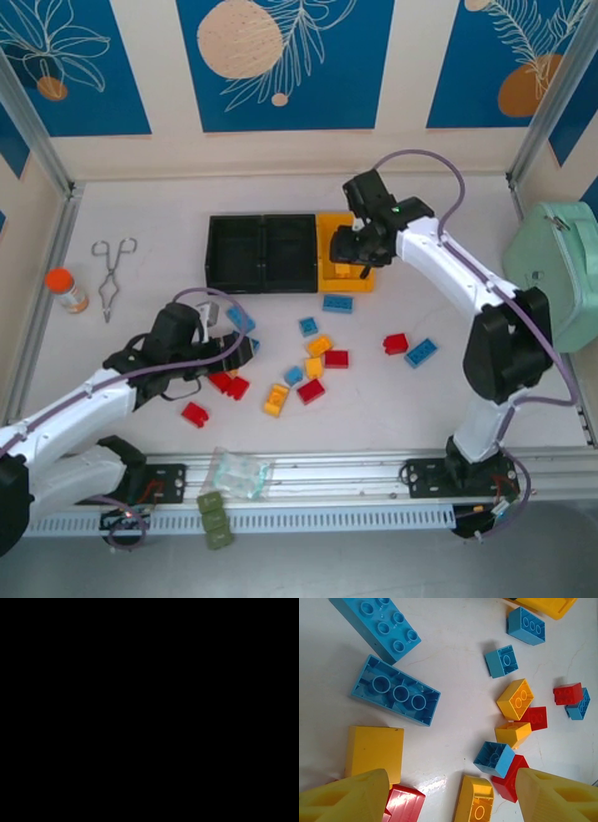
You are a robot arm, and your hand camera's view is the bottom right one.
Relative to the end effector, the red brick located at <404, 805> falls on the left.
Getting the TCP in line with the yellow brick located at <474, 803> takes 2.3 cm to the right and 9.0 cm down.
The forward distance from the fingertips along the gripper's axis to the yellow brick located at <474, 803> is 5.4 cm.
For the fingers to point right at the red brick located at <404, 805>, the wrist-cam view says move down.
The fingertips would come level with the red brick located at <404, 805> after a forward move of 2.8 cm.
